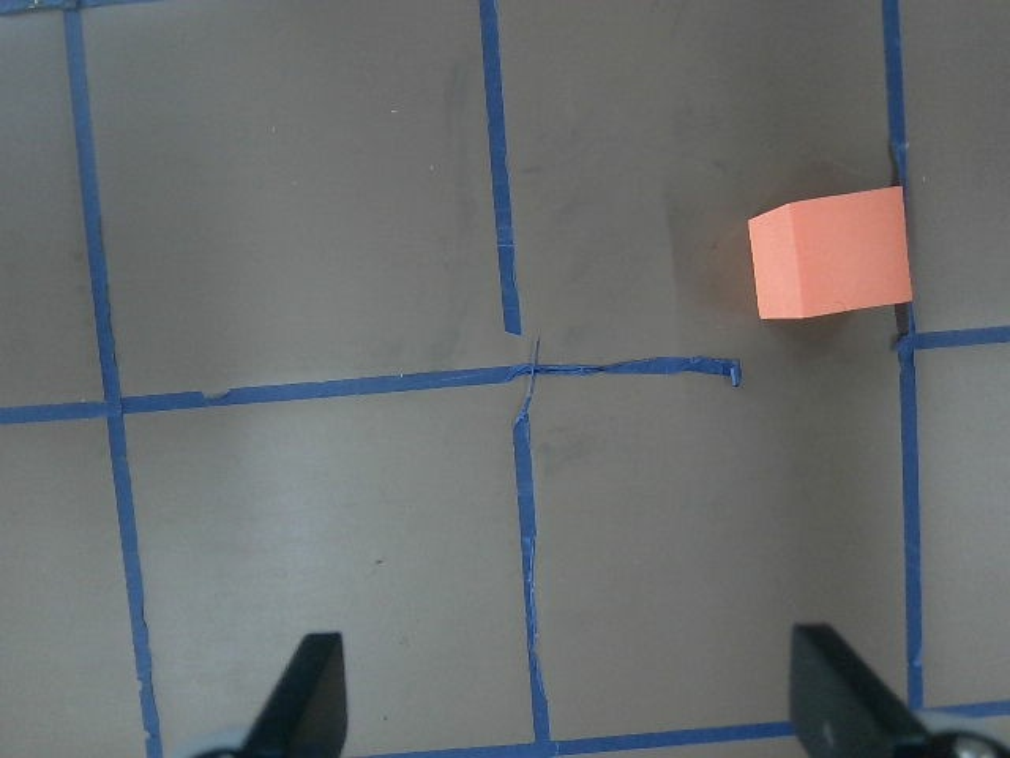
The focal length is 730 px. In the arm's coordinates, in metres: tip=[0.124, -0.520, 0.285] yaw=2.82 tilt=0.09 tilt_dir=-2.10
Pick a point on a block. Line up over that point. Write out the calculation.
Block: at (829, 253)
Where the gripper would land: (524, 470)
Gap right in the picture: about 0.159 m
Gap up in the picture: about 0.118 m
Picture right, in the arm's axes = (cos(yaw), sin(yaw)) = (cos(2.82), sin(2.82)) = (-0.949, 0.316)
Picture up, in the arm's axes = (-sin(yaw), cos(yaw)) = (-0.316, -0.949)
Move = gap right * picture right + gap up * picture up = 0.159 * (-0.949, 0.316) + 0.118 * (-0.316, -0.949) = (-0.188, -0.062) m
Target = tip + move = (0.124, -0.520) + (-0.188, -0.062) = (-0.064, -0.582) m
Distance to move = sqrt((-0.188)^2 + (-0.062)^2) = 0.198 m
Lined up already (within 0.02 m)? 0.198 >= 0.02, so no
